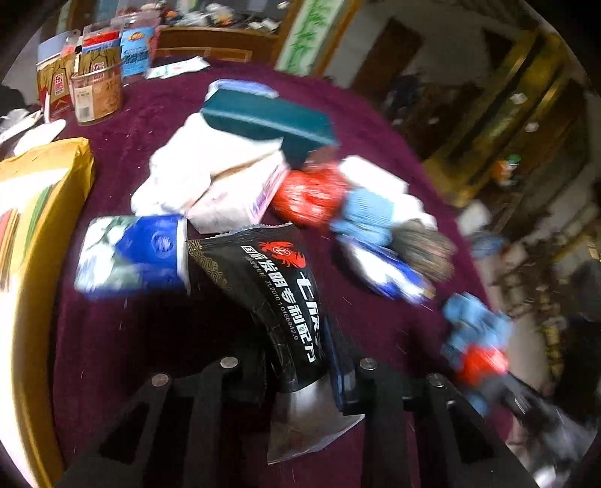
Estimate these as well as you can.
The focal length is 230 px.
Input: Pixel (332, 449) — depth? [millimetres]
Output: 111 mm
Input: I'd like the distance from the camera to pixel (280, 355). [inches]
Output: 3.3 in
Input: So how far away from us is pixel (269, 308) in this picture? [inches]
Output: 3.4 in
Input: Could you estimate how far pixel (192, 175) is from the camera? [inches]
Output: 5.5 in
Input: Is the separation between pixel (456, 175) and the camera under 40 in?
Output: No
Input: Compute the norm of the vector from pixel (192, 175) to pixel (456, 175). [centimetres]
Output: 222.6 cm
